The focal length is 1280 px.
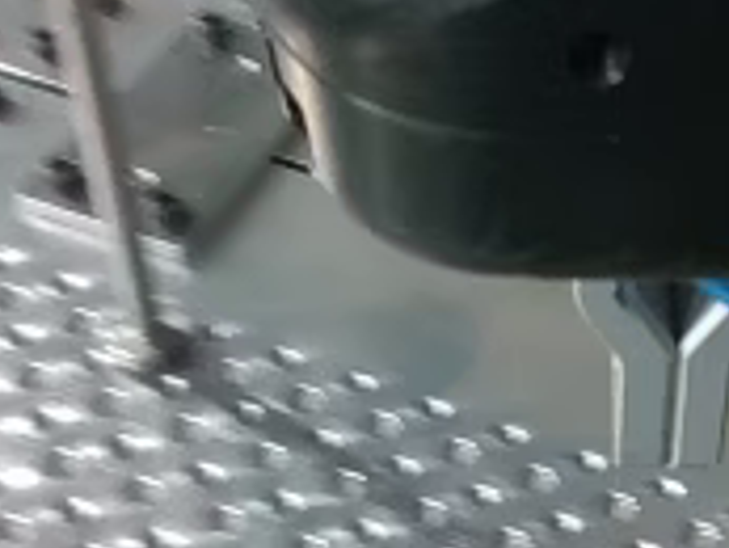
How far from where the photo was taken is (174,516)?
0.295 meters

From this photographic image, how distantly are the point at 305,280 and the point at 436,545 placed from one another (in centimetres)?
9.2

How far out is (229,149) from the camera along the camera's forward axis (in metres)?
0.383

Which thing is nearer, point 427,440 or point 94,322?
point 427,440

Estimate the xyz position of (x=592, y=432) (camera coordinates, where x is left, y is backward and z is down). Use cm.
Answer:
(-5.6, -31.0, 3.9)

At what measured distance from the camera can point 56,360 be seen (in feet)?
1.080

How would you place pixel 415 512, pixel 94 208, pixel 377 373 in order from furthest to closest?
pixel 94 208 → pixel 377 373 → pixel 415 512

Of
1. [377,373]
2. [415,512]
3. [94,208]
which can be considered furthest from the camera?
[94,208]

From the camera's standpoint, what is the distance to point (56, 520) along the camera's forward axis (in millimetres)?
295

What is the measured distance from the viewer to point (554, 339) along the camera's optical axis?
0.333 m

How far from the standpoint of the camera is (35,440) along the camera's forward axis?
311 millimetres

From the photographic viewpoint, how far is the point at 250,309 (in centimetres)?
34.2

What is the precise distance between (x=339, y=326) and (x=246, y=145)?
0.074 m

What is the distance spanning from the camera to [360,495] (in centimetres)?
29.8

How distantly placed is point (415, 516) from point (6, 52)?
0.703 feet

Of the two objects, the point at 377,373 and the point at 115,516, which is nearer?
the point at 115,516

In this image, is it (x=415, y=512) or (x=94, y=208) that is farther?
(x=94, y=208)

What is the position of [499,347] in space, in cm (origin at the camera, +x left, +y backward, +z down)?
(-3.5, -33.1, 1.9)

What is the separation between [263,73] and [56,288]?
0.329 ft

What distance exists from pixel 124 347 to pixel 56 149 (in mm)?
80

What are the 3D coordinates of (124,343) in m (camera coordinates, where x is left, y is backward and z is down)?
(0.059, -0.332, 0.018)

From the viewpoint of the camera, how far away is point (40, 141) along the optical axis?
0.390 meters

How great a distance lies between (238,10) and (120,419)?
0.176 m
